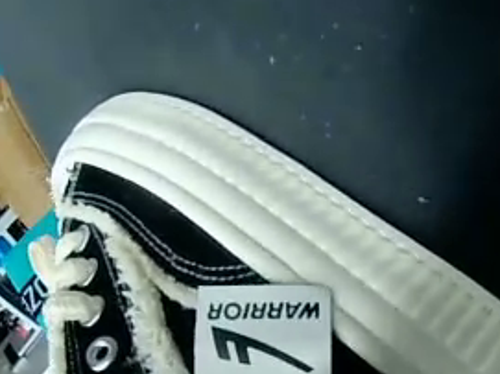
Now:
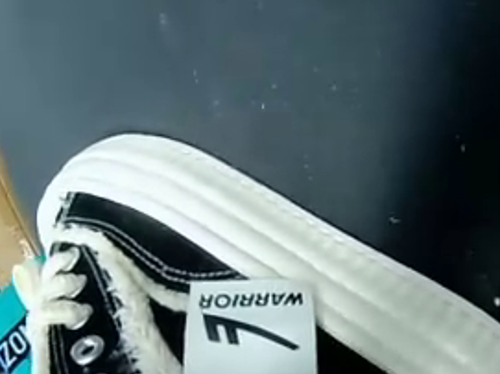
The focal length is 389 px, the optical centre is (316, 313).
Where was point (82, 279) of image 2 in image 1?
[92, 264]
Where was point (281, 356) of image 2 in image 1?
out of view
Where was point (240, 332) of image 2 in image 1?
[251, 350]
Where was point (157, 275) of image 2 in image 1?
[167, 264]
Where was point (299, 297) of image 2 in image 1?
[316, 308]
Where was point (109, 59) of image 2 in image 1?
[102, 14]
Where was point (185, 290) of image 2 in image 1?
[195, 286]
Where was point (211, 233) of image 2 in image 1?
[222, 219]
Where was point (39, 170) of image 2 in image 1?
[53, 120]
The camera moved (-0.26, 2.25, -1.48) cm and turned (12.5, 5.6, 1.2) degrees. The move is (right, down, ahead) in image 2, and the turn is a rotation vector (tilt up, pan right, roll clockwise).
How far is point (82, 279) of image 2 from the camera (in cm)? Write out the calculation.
In image 1: (92, 264)
Lens distortion: too large to triangulate
Depth by eye ≈ 12.6 cm
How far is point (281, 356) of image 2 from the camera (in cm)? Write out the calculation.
In image 1: out of view, so can't triangulate
Depth by eye ≈ 9.7 cm
